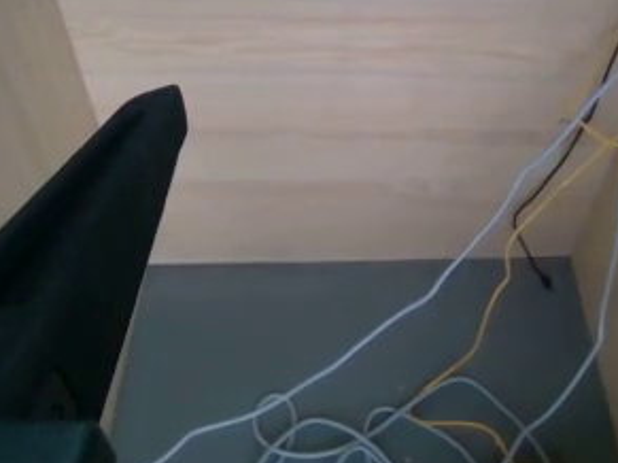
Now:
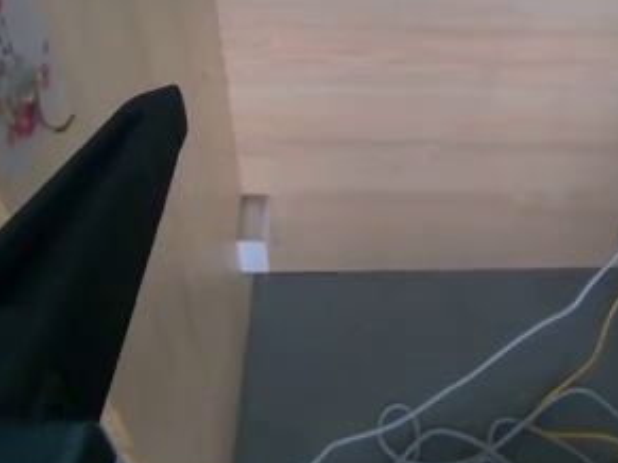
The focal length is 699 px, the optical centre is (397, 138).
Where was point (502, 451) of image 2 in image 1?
[375, 440]
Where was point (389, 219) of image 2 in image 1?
[272, 208]
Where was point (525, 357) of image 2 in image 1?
[409, 346]
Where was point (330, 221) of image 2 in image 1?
[212, 210]
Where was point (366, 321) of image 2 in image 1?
[252, 310]
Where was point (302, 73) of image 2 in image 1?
[153, 60]
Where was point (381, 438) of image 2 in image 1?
[254, 427]
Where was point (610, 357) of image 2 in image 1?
[495, 347]
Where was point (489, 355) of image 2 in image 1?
[373, 344]
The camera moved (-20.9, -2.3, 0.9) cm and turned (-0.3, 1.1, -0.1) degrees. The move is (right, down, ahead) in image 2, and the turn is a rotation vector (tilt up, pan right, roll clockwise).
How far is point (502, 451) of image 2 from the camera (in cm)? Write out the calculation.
In image 1: (375, 440)
Lens distortion: small
Without the rotation = (375, 440) rotated by (0.3, -1.1, 0.1) degrees = (361, 436)
Disparity in x = 361 - 502 = -141 px
Pixels from centre = 361 - 397 = -36 px
Depth = (focal length × move right - pixels from centre × move ahead) / disparity = (699 × (-20.9) - (-36) × 0.9) / (-141) = (-14609.1 - (-32.4)) / (-141) = -14576.7 / (-141) = 103.4 cm
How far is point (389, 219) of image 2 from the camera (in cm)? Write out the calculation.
In image 1: (272, 208)
Lens distortion: small
Without the rotation = (272, 208) rotated by (0.3, -1.1, 0.1) degrees = (258, 204)
Disparity in x = 258 - 389 = -131 px
Pixels from centre = 258 - 397 = -139 px
Depth = (focal length × move right - pixels from centre × move ahead) / disparity = (699 × (-20.9) - (-139) × 0.9) / (-131) = (-14609.1 - (-125.1)) / (-131) = -14484 / (-131) = 110.6 cm
